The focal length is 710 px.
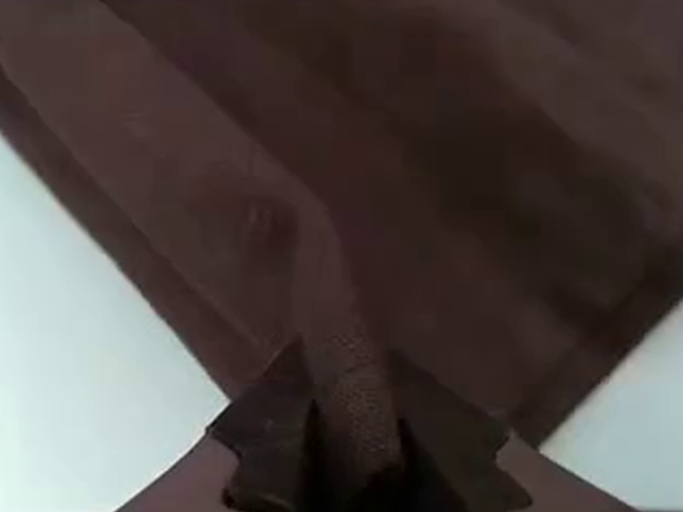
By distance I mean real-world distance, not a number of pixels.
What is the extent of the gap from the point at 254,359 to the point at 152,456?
32 millimetres

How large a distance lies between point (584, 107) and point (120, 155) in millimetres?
110

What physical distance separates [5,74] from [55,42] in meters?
0.018

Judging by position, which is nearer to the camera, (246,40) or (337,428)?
(337,428)

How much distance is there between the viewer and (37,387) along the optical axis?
0.542 feet

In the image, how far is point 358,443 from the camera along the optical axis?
85mm

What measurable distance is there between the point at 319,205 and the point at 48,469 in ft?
0.292

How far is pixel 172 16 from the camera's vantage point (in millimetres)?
187

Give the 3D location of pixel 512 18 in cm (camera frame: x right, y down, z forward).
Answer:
(3.8, -5.4, 16.4)

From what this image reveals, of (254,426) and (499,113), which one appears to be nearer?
(254,426)

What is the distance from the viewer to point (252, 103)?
17.4cm

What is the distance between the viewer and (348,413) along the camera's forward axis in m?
0.087

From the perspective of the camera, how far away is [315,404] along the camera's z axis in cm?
8.5

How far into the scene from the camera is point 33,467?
0.527 ft

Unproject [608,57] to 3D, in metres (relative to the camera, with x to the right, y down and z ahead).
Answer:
(0.056, -0.042, 0.156)

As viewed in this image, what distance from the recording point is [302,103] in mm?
171

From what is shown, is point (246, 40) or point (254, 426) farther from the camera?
point (246, 40)

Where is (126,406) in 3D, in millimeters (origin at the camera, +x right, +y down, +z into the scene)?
(-50, 35, 157)

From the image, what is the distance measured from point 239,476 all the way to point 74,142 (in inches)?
5.57

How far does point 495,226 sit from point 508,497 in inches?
3.70

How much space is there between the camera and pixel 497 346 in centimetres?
14.4
